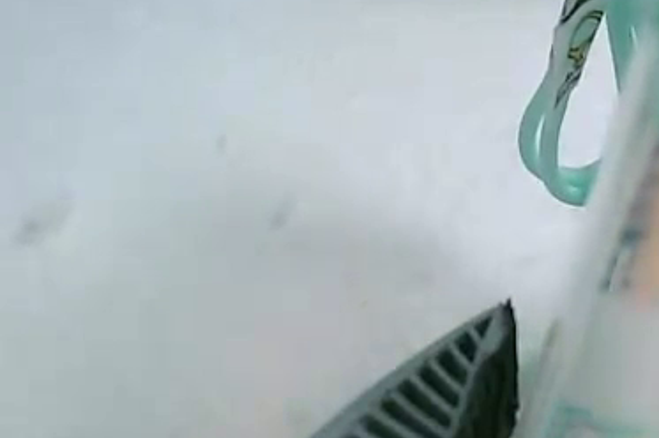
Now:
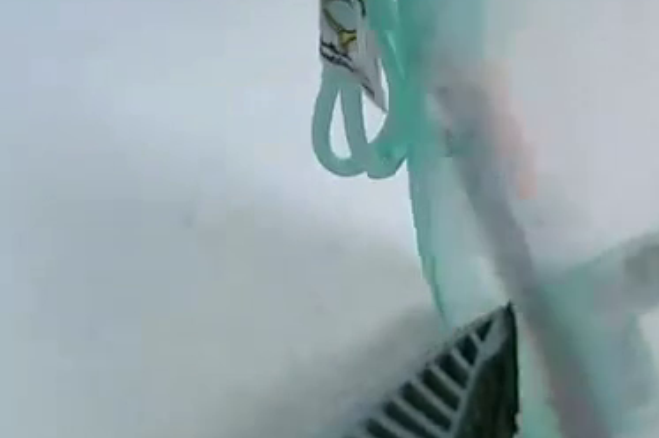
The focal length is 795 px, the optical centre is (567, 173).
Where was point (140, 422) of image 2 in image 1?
[188, 428]
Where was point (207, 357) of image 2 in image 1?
[273, 369]
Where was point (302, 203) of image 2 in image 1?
[402, 221]
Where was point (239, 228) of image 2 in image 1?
[331, 235]
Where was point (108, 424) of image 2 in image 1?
[154, 423]
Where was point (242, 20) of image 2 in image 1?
[372, 24]
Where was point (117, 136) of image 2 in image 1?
[225, 117]
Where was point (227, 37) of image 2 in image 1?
[353, 38]
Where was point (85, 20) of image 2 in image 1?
out of view
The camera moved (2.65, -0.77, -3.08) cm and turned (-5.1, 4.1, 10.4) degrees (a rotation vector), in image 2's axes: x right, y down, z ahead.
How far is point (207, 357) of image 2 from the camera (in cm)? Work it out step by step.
Match in image 1: (273, 369)
Lens distortion: small
Corrected for the turn = (273, 369) rotated by (5.1, -4.1, -10.4) degrees = (248, 355)
Shift in x = 248 - 207 = 41 px
Pixels from centre = 248 - 567 = -319 px
Depth = (focal length · move right - pixels from centre · move ahead) / shift = (795 · 2.65 - (-319) · (-3.08)) / 41 = (2106.75 - 982.52) / 41 = 1124.23 / 41 = 27.4 cm
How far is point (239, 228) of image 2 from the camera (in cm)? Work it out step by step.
Match in image 1: (331, 235)
Lens distortion: small
Corrected for the turn = (331, 235) rotated by (5.1, -4.1, -10.4) degrees = (278, 213)
Shift in x = 278 - 239 = 39 px
Pixels from centre = 278 - 567 = -289 px
Depth = (focal length · move right - pixels from centre · move ahead) / shift = (795 · 2.65 - (-289) · (-3.08)) / 39 = (2106.75 - 890.12) / 39 = 1216.63 / 39 = 31.2 cm
